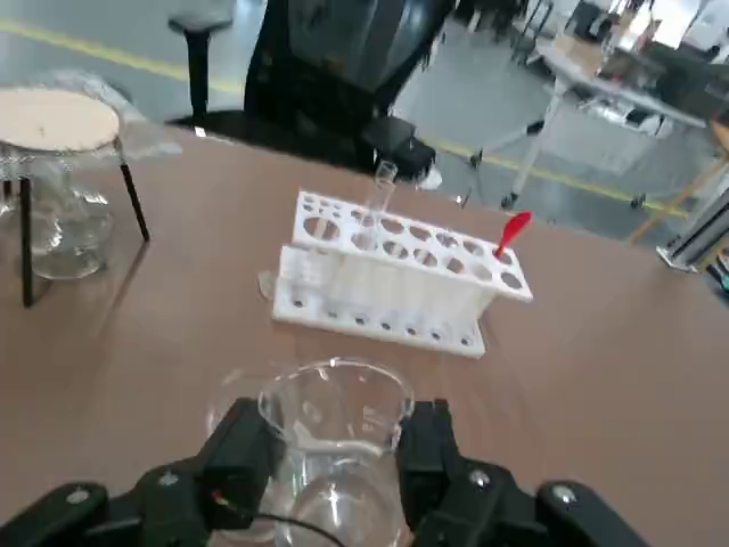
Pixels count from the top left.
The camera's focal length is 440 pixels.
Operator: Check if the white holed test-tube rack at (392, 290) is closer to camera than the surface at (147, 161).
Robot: yes
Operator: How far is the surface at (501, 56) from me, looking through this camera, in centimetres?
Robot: 555 centimetres
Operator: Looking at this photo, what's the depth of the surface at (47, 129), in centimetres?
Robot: 29 centimetres
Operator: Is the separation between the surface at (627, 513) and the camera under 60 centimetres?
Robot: yes
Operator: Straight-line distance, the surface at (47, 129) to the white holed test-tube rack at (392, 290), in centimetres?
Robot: 29 centimetres
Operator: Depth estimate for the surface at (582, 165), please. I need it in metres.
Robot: 3.51 metres
